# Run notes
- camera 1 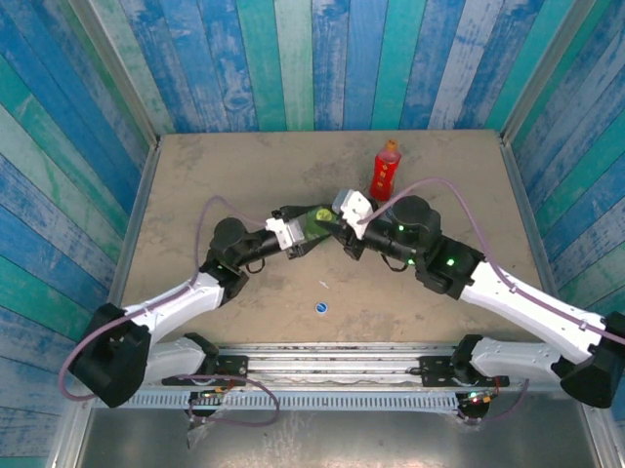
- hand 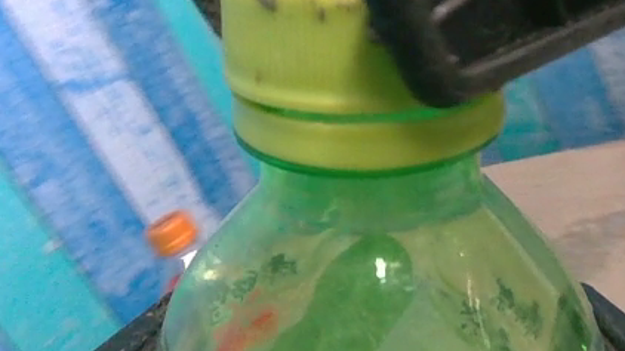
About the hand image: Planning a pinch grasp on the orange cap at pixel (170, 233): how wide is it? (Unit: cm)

2.8 cm

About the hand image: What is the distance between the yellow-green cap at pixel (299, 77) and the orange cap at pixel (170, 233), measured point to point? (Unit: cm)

34.6 cm

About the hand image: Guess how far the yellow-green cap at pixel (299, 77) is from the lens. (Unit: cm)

5.8 cm

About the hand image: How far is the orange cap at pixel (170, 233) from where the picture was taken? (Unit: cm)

37.1 cm

